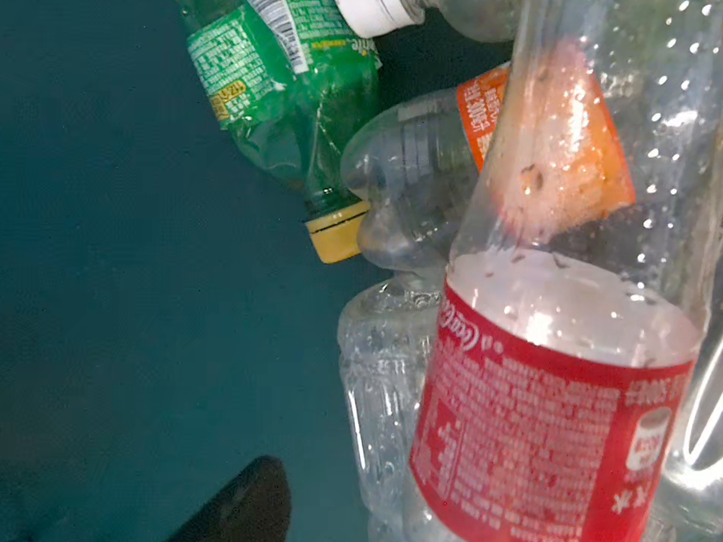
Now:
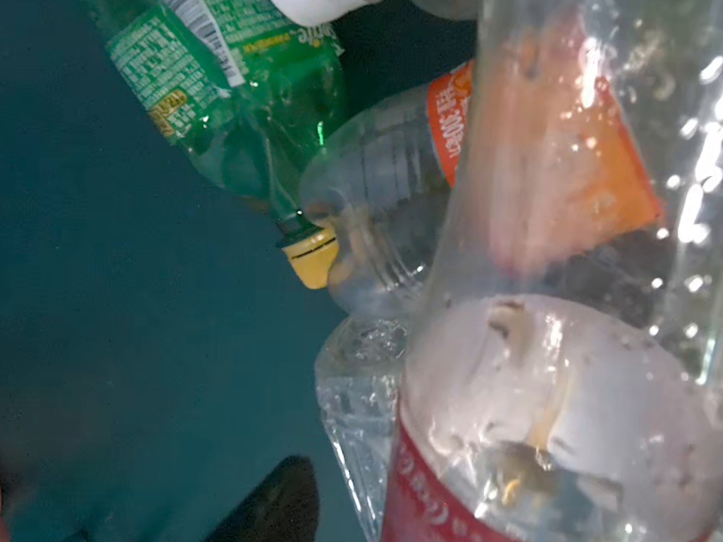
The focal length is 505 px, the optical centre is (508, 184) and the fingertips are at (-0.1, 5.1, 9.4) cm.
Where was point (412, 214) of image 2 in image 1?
[432, 187]
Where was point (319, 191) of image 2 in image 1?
[361, 161]
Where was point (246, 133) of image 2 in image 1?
[296, 117]
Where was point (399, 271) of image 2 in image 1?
[420, 232]
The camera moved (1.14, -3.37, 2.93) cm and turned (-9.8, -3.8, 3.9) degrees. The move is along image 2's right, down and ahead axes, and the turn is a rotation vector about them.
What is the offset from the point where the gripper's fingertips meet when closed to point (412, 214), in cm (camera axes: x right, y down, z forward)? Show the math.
Same point in image 1: (432, 187)
Lens distortion: small
Without the rotation = (432, 187) rotated by (9.8, 3.8, -3.9) degrees = (463, 104)
Parallax in y = 104 - 214 = -110 px
Pixels from centre = 104 - 184 = -80 px
Depth = (focal length * move down - pixels from centre * move ahead) / parallax = (505 * (-3.37) - (-80) * 2.93) / (-110) = (-1701.85 - (-234.4)) / (-110) = -1467.45 / (-110) = 13.3 cm
Right of the camera = (x - centre x) * depth / focal length = (412 - 508) * 13.3 / 505 = -2.5 cm
Down from the camera = (y - centre y) * depth / focal length = (214 - 184) * 13.3 / 505 = 0.8 cm
Offset = (right, down, depth) - fingertips = (-2.5, 0.8, 13.3) - (-0.1, 5.1, 9.4) = (-2.4, -4.3, 3.9) cm
Between the fingers? no
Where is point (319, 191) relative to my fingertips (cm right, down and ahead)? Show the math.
Same point in image 1: (361, 161)
Lens distortion: small
Without the rotation = (361, 161) rotated by (9.8, 3.8, -3.9) degrees = (390, 83)
Parallax in y = 83 - 191 = -108 px
Pixels from centre = 83 - 184 = -101 px
Depth = (focal length * move down - pixels from centre * move ahead) / parallax = (505 * (-3.37) - (-101) * 2.93) / (-108) = (-1701.85 - (-295.93)) / (-108) = -1405.92 / (-108) = 13.0 cm
Right of the camera = (x - centre x) * depth / focal length = (319 - 508) * 13.0 / 505 = -4.9 cm
Down from the camera = (y - centre y) * depth / focal length = (191 - 184) * 13.0 / 505 = 0.2 cm
Offset = (right, down, depth) - fingertips = (-4.9, 0.2, 13.0) - (-0.1, 5.1, 9.4) = (-4.8, -4.9, 3.6) cm
Between the fingers? no
